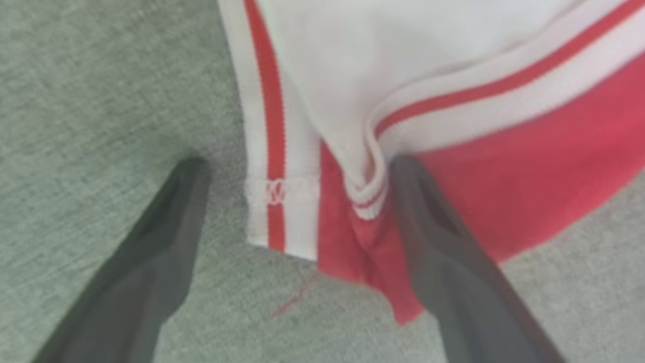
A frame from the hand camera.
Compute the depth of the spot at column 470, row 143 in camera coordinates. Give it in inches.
roughly 4.0 in

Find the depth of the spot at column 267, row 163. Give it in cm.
roughly 9.5 cm

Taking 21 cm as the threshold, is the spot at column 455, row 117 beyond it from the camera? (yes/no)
no

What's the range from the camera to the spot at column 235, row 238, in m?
roughly 0.104 m

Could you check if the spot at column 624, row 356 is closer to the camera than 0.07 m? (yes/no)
no

